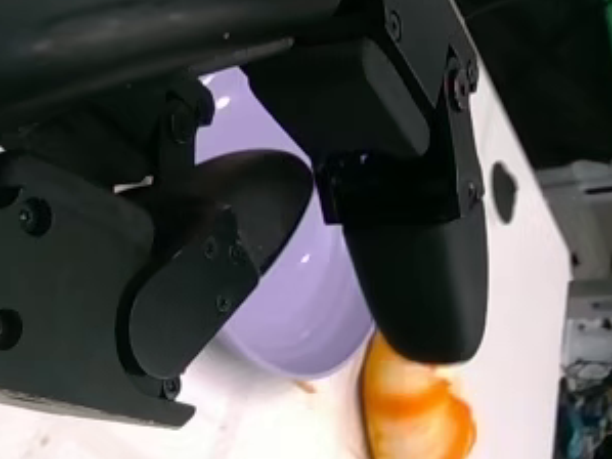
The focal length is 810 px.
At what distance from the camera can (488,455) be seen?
63.6 cm

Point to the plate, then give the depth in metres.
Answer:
(295, 314), 0.437 metres

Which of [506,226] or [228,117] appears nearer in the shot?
[228,117]

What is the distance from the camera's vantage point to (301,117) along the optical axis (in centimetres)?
13.0

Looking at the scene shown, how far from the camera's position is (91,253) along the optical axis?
0.097 metres

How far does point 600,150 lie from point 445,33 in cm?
103.0

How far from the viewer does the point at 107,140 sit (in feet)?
0.397

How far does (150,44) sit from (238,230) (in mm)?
54

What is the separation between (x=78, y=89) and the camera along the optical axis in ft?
0.222

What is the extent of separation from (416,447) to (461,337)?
1.095 ft

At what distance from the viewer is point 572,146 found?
1104 millimetres

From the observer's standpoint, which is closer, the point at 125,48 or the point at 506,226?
the point at 125,48

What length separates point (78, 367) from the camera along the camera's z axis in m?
0.094

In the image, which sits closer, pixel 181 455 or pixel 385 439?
pixel 181 455

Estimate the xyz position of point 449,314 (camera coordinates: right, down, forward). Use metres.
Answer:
(0.027, 0.016, 0.149)

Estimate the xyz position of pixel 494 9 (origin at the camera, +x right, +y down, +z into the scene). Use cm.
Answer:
(23.7, -27.6, 100.4)

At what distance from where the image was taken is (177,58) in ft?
0.244

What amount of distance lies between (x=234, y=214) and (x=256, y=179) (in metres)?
0.011
